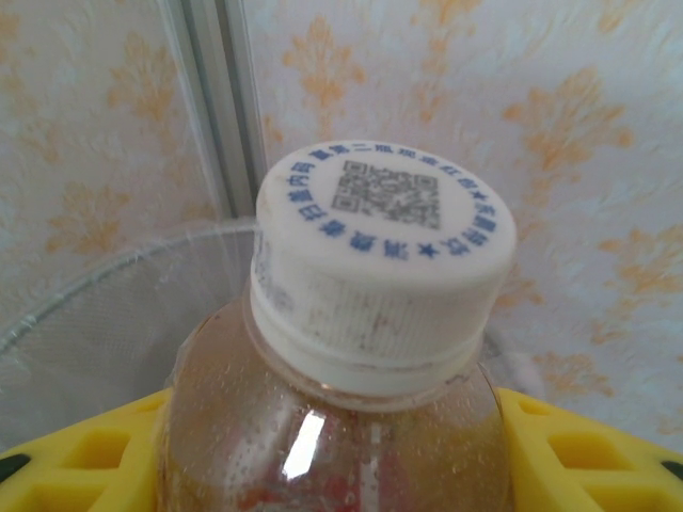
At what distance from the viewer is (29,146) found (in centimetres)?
21.5

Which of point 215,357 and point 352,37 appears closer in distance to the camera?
point 215,357

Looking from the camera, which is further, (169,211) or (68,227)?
(169,211)

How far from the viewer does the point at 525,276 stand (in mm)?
279

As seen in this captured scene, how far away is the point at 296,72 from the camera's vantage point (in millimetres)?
272

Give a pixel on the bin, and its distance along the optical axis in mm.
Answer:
(108, 321), 249 mm

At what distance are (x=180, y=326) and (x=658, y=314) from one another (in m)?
0.30

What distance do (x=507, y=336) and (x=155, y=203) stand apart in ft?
0.93

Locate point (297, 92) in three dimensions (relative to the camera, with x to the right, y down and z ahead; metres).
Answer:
(-0.026, -0.111, 0.282)

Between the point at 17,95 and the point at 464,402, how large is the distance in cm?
24.3

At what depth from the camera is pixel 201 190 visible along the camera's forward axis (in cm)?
33.7

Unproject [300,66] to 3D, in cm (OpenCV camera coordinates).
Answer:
(-2.3, -12.2, 26.7)

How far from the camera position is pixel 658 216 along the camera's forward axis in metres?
0.21

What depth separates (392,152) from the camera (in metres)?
0.08

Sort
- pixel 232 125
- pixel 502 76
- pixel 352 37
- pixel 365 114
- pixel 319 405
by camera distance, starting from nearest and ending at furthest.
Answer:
pixel 319 405 < pixel 502 76 < pixel 352 37 < pixel 365 114 < pixel 232 125

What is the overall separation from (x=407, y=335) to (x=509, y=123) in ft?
0.67

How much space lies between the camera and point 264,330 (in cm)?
6.2

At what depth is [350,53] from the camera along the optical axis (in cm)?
24.4
